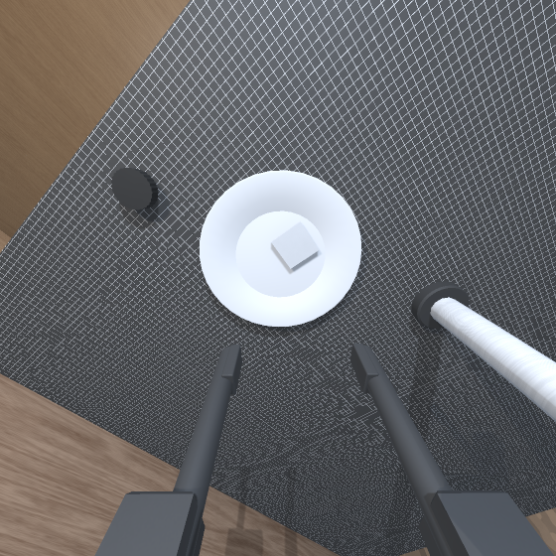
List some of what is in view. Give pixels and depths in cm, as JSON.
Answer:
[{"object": "tile", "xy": [295, 245], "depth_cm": 33.2}, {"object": "plate", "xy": [259, 264], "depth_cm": 35.0}, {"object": "cap", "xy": [134, 189], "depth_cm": 28.9}]

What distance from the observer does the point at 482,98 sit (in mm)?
271

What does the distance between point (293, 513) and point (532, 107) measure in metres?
1.137

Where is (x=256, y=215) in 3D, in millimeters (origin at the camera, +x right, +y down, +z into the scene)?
(-32, -94, 318)

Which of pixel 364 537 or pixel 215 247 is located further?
pixel 364 537

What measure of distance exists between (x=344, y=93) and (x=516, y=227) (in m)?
0.346

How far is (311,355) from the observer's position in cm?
43.5

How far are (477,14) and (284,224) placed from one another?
0.321m

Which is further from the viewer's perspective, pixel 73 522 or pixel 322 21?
pixel 73 522

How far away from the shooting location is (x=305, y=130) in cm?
28.1

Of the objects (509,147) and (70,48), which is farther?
(70,48)

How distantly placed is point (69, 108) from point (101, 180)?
113.3cm

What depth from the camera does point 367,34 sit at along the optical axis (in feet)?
0.804

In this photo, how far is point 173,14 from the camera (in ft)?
2.744

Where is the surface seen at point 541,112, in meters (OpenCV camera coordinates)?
(0.350, -0.220, 0.278)

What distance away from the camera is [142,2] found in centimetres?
82.2

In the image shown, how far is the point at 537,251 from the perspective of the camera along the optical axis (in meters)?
0.355

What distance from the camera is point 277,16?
0.780ft
